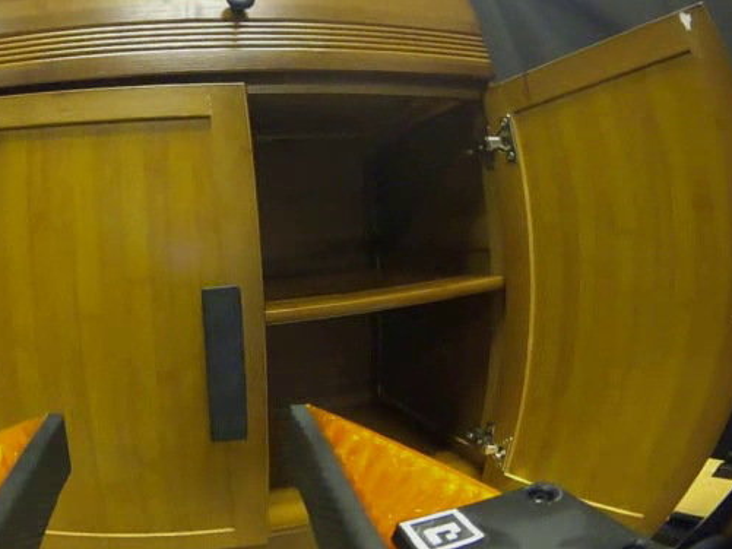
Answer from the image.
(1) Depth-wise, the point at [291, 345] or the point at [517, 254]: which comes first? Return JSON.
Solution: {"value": "point at [517, 254]"}
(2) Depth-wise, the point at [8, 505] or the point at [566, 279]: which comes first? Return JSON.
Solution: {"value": "point at [8, 505]"}
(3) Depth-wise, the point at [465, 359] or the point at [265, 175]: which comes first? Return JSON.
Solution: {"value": "point at [465, 359]"}
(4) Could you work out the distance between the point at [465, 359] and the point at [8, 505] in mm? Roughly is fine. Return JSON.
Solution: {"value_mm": 565}
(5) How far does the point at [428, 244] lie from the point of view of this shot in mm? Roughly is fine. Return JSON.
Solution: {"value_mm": 657}
